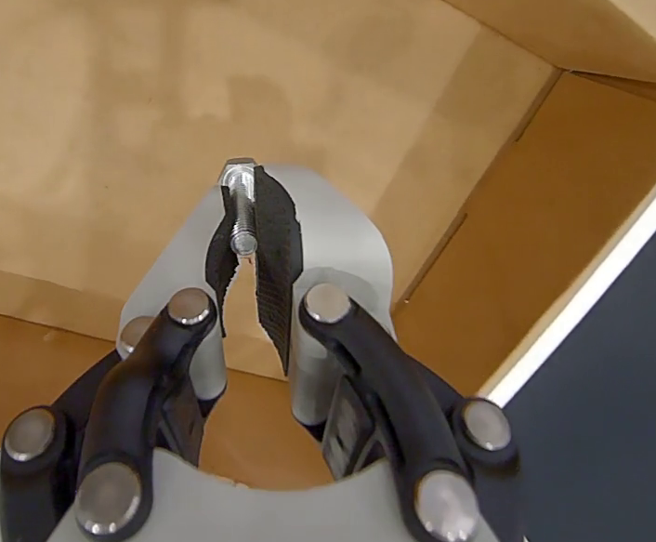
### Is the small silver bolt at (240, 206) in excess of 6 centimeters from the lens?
Yes.

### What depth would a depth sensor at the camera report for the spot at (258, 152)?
The spot at (258, 152) sits about 18 centimeters away.

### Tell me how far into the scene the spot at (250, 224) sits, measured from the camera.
About 13 centimeters from the camera.

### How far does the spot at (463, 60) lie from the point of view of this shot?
It's roughly 17 centimeters from the lens.

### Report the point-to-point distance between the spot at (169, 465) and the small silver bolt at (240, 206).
They're about 7 centimeters apart.

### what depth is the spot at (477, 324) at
20 centimeters, roughly.

